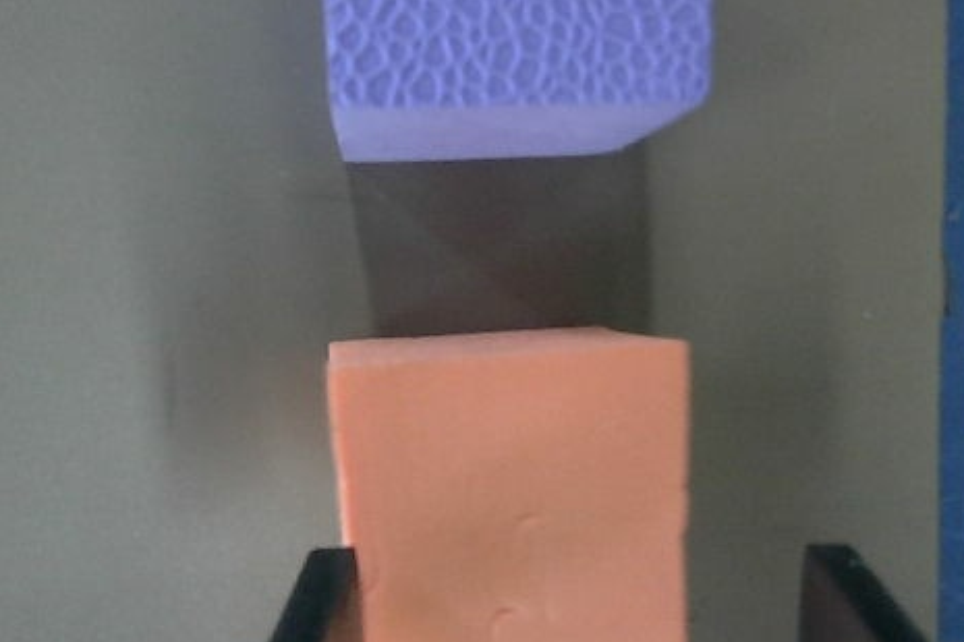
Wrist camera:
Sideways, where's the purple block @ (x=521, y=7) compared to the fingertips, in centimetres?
1.0 left
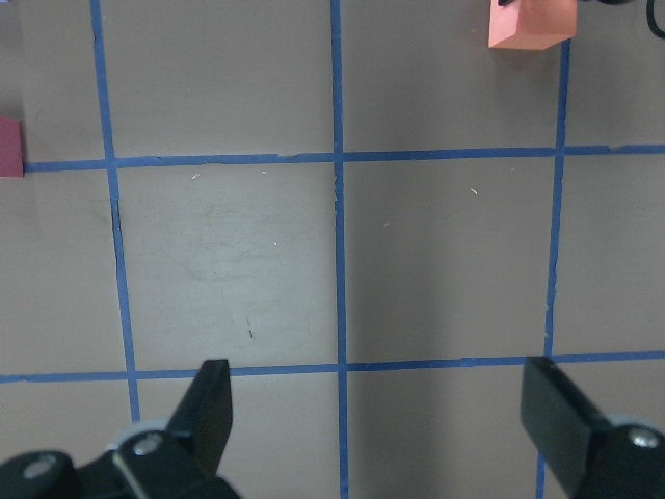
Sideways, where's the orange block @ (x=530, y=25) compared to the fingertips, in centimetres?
15.5 right
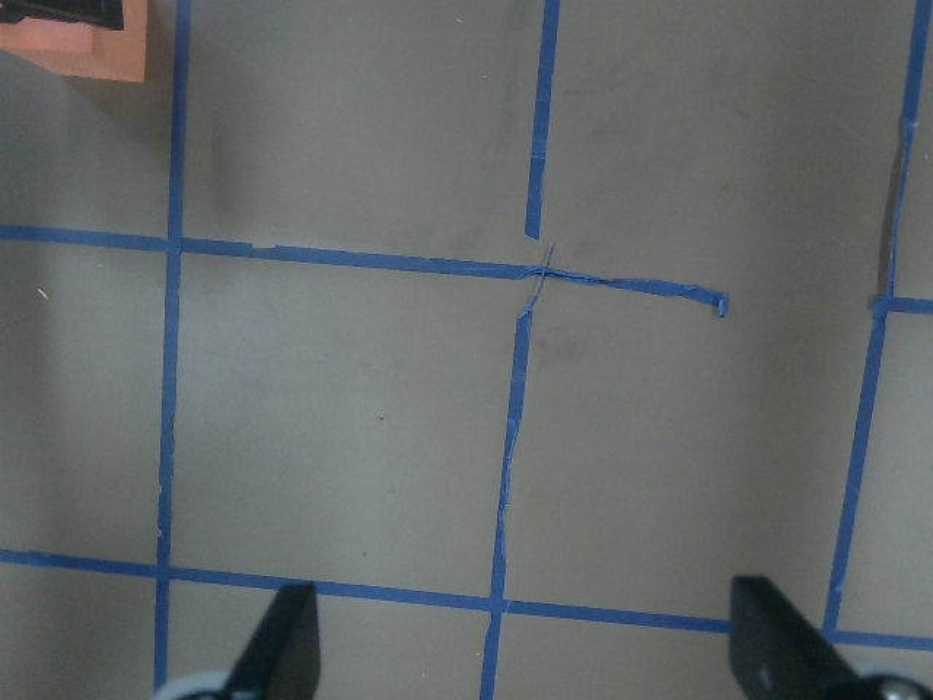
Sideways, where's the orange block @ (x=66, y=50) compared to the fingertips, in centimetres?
25.1 left
